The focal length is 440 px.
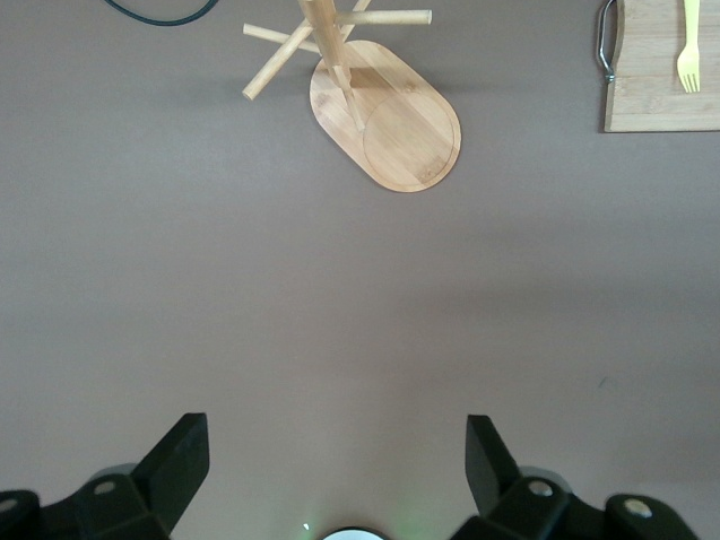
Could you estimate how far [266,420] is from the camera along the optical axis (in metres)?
0.68

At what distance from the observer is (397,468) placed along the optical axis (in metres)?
0.69

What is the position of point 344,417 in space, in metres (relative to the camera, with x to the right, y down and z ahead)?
(-0.024, 0.228, 0.673)

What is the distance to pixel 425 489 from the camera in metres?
0.69

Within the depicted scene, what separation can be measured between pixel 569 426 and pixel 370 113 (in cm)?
55.0

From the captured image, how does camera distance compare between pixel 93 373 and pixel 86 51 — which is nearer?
pixel 86 51

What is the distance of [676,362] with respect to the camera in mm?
639

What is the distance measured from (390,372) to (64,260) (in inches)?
19.83

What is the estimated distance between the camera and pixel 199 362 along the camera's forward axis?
662mm

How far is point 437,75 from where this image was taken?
0.57 m

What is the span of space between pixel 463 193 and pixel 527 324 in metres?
0.21

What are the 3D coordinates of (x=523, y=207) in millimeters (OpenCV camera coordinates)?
(226, -86, 602)

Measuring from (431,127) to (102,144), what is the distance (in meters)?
0.45

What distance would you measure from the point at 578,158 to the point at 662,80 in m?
0.13

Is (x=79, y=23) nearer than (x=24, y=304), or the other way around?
(x=79, y=23)

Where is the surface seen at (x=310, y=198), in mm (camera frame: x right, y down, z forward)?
(-69, -99, 608)

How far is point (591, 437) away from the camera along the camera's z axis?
2.190 ft

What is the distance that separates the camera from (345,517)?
2.329 feet

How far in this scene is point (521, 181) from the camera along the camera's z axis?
595 millimetres

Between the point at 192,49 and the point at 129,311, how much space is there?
0.38 metres

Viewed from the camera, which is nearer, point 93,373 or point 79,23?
point 79,23
